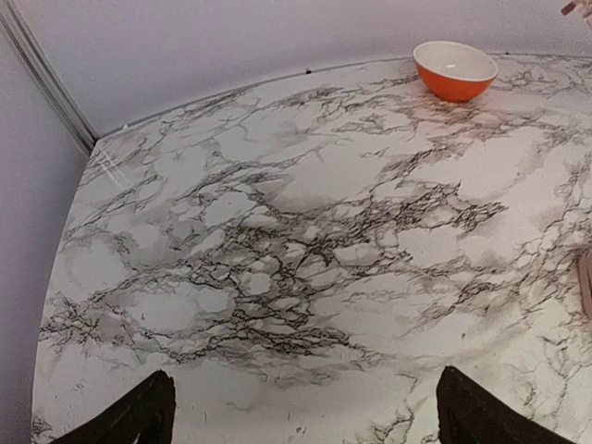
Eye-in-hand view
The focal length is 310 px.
Seen from the camera, the point at column 487, row 383 lies at a depth of 19.0 centimeters.
The camera sees the point at column 444, row 72 at a depth of 38.0 centimeters.
The point at column 487, row 383 and the point at column 304, row 314 are 15.9 centimeters apart.
The distance between the lens and the point at column 265, row 139 is 38.1 centimeters.
The estimated depth of the point at column 534, row 229 from the camera is 25.1 centimeters.
